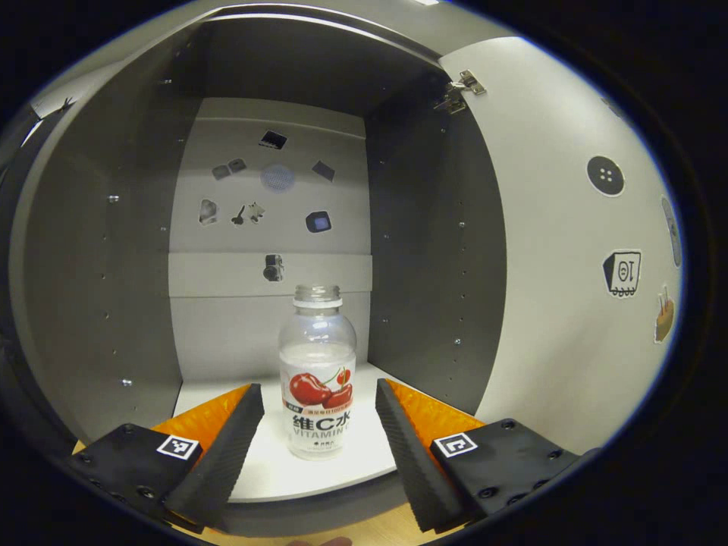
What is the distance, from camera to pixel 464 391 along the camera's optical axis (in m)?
0.254

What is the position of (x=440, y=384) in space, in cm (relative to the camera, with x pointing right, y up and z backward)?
(11.3, -17.2, -29.3)

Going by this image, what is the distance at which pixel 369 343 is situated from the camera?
448 mm

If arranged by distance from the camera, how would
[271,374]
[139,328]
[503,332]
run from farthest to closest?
[271,374]
[503,332]
[139,328]

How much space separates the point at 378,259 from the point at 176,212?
1.158 feet

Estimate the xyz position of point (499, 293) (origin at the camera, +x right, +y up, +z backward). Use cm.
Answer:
(14.8, -2.4, -23.3)

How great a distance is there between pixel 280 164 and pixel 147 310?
0.339 metres

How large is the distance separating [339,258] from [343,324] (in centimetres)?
24.5

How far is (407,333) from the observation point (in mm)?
362

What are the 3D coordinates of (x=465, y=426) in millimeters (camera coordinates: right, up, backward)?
(53, -79, -85)

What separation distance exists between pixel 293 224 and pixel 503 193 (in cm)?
31.3

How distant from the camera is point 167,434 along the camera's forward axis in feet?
0.179

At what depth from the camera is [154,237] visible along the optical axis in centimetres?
20.8

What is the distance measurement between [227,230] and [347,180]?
0.246 metres

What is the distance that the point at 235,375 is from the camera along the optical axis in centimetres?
32.6

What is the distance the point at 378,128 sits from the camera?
1.353 feet

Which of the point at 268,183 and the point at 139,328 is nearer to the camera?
the point at 139,328

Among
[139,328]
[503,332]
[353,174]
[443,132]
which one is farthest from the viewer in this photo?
[353,174]

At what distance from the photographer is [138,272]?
0.163m

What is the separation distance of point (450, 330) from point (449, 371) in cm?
6.3

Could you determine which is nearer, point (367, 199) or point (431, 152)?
point (431, 152)

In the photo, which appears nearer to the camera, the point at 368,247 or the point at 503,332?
the point at 503,332

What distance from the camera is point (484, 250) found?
251 mm
